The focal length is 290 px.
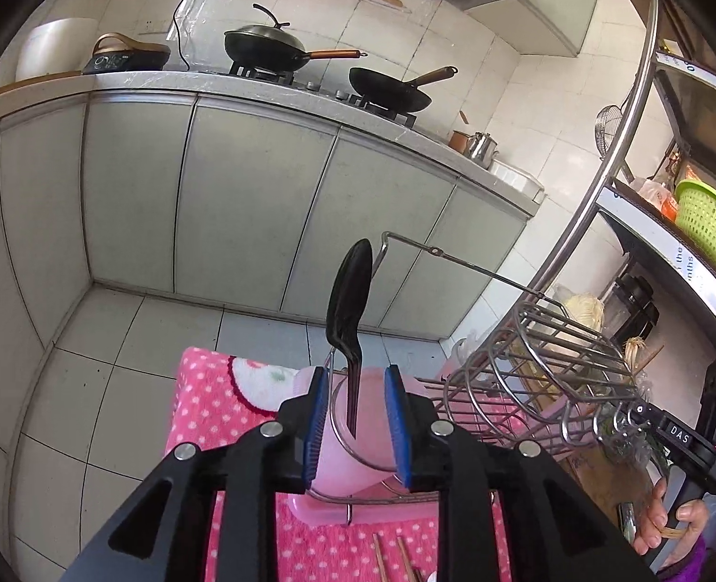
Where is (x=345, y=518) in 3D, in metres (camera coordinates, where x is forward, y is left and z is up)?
(0.190, 0.011, -0.193)

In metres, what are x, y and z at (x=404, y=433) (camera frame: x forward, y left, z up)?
(0.079, -0.014, -0.043)

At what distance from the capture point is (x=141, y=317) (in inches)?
31.48

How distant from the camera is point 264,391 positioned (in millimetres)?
291

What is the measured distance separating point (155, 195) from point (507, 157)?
1.376 meters

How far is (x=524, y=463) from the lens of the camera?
57 mm

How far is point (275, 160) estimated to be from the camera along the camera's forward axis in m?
0.693

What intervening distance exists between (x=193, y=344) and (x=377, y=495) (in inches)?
32.52

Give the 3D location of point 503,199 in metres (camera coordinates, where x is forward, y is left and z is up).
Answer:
(0.886, -0.506, 0.325)

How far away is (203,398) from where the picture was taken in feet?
0.813

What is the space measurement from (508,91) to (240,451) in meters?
1.685

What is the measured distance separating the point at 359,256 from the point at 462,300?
113.2 cm

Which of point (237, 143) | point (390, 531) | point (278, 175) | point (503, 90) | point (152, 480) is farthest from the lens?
point (503, 90)

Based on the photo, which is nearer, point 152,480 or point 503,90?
point 152,480

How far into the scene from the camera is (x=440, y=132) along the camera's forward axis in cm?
123.0

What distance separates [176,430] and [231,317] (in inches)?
32.18

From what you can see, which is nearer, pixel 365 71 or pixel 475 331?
pixel 365 71

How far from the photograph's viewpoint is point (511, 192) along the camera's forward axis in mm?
870

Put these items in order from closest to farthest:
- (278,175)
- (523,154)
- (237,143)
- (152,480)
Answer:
(152,480)
(237,143)
(278,175)
(523,154)

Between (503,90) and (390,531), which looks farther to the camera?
(503,90)

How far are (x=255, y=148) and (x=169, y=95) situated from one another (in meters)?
0.299

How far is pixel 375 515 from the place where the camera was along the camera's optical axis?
20.1 cm

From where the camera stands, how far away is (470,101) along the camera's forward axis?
1136mm
